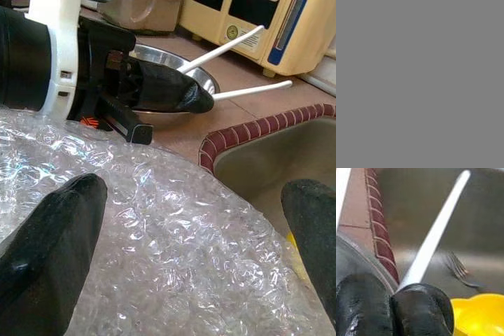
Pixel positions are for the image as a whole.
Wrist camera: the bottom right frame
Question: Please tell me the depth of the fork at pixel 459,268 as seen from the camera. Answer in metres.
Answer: 0.452 meters

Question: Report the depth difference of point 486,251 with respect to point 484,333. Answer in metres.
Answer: 0.119 meters

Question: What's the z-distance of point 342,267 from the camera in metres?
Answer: 0.144 meters

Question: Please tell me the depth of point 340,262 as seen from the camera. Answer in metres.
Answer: 0.145 meters

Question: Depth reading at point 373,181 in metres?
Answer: 0.278 meters

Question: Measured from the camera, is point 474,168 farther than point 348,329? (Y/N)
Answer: Y

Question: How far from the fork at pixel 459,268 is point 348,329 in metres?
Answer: 0.390 meters

